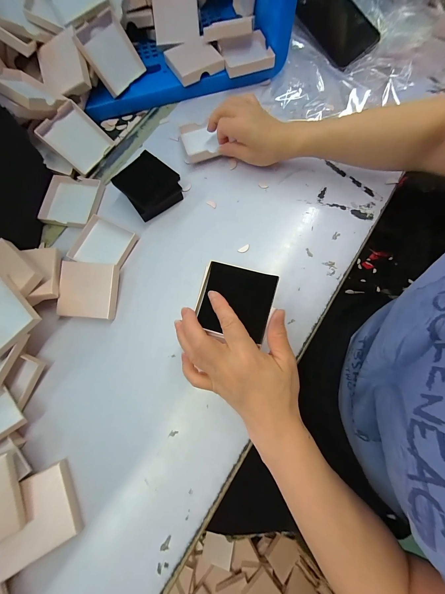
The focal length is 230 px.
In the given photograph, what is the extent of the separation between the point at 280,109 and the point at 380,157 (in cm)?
20.4

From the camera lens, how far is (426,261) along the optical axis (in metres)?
0.79

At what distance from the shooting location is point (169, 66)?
16.01 inches

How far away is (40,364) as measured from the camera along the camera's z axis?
0.29 metres

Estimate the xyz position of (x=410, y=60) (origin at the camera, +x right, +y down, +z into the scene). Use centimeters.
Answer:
(32.8, -41.2, 41.0)

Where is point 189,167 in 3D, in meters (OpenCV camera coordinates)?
(-0.053, -0.212, 0.385)

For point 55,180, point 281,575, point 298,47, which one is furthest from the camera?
point 281,575

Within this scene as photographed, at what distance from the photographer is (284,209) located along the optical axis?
1.183ft

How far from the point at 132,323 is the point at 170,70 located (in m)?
0.44

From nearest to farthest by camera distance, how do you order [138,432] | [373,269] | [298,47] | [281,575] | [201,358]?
[201,358]
[138,432]
[298,47]
[281,575]
[373,269]

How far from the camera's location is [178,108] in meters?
0.42

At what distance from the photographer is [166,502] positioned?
0.872ft

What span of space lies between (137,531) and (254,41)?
74.6cm

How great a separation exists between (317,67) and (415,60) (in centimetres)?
16.8

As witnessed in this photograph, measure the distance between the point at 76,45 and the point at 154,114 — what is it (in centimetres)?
12.5

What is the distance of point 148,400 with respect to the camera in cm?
29.8

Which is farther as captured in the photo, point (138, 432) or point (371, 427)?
point (138, 432)

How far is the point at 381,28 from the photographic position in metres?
0.41

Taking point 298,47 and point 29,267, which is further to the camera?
point 298,47

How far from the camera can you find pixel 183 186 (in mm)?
377

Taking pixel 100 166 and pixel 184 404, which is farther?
pixel 100 166

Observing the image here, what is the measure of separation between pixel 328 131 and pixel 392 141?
79mm

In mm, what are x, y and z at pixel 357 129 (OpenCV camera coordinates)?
(175, -216, 303)
